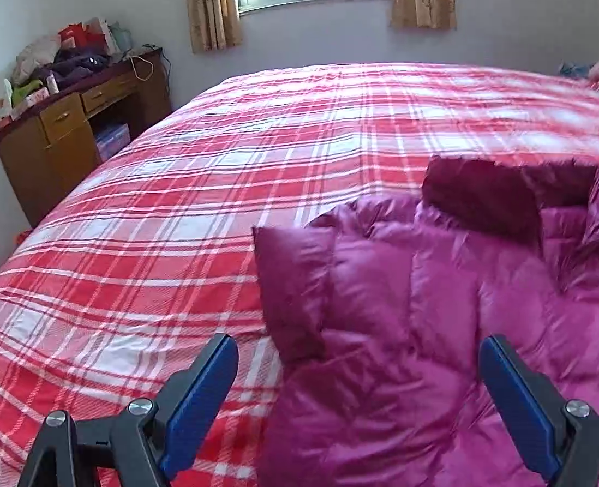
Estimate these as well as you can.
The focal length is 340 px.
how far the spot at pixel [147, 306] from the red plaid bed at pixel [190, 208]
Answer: about 0.156 m
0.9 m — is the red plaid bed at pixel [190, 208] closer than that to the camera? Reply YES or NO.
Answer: YES
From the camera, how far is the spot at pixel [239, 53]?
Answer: about 1.863 m
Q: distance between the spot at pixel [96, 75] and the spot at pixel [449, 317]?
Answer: about 2.043 m
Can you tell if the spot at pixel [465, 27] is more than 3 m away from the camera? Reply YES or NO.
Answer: NO
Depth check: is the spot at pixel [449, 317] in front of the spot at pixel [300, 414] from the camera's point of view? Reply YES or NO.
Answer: NO
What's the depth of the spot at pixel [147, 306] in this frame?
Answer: about 0.282 m
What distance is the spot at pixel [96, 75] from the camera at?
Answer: about 1.461 m
